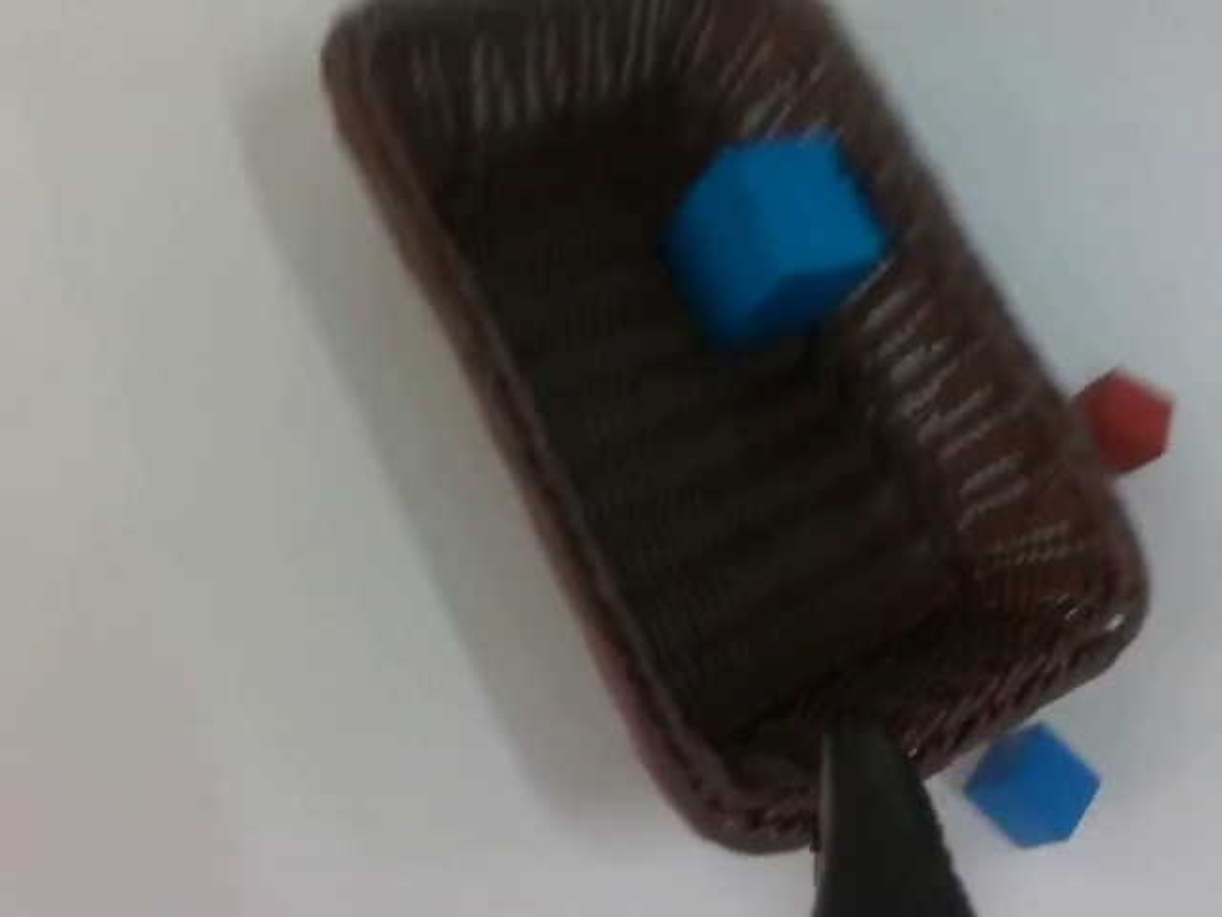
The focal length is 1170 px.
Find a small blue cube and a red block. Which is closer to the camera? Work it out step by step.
Small blue cube: pixel (774, 237), depth ≈ 40.1 cm
Red block: pixel (1127, 411), depth ≈ 47.5 cm
Depths: 40.1 < 47.5
Closer: small blue cube
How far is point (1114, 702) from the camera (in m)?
0.454
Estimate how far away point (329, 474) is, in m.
0.394
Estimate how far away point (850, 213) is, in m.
0.418
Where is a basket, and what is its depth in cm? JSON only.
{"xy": [860, 520], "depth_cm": 43.9}
